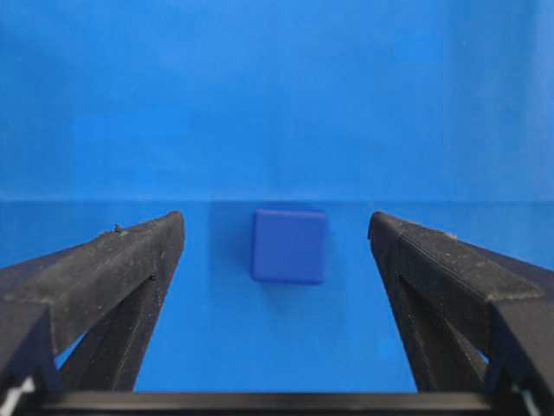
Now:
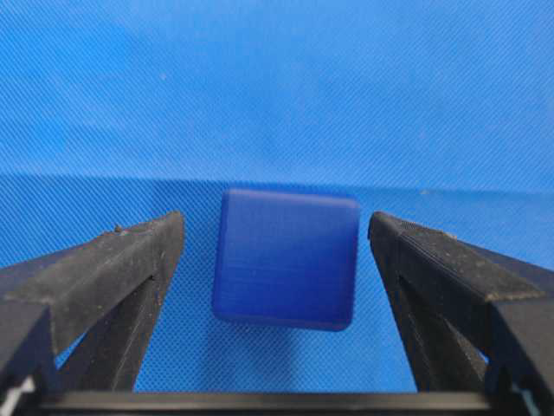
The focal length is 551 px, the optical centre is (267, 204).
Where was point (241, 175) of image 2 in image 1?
[258, 198]
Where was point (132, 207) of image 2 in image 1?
[193, 220]
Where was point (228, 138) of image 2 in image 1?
[249, 176]
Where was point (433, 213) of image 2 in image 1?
hidden
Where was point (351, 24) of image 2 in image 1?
[323, 101]
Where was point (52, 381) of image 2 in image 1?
on the gripper
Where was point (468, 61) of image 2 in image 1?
[396, 122]
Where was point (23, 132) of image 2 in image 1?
[124, 176]
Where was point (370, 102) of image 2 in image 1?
[336, 150]
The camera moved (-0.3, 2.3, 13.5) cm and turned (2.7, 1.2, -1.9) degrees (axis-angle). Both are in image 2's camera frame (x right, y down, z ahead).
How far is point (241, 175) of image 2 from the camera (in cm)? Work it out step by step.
Match in image 1: (258, 198)
Lens distortion: small
Without the rotation = (258, 198) rotated by (-2.7, -1.2, 1.9) degrees = (246, 223)
Disparity in y = 223 − 175 = 48 px
Pixels from centre = 223 − 204 = 19 px
Depth = (focal length × move down − pixels from centre × move ahead) ÷ disparity = (551 × 2.3 − 19 × 13.5) ÷ 48 = (1267.3 − 256.5) ÷ 48 = 1010.8 ÷ 48 = 21.1 cm
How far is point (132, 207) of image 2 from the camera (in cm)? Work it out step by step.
Match in image 1: (193, 220)
Lens distortion: small
Without the rotation = (193, 220) rotated by (-2.7, -1.2, 1.9) degrees = (180, 243)
Disparity in x = 180 − 132 = 48 px
Pixels from centre = 180 − 267 = -87 px
Depth = (focal length × move right − pixels from centre × move ahead) ÷ disparity = (551 × (-0.3) − (-87) × 13.5) ÷ 48 = (-165.3 − (-1174.5)) ÷ 48 = 1009.2 ÷ 48 = 21.0 cm
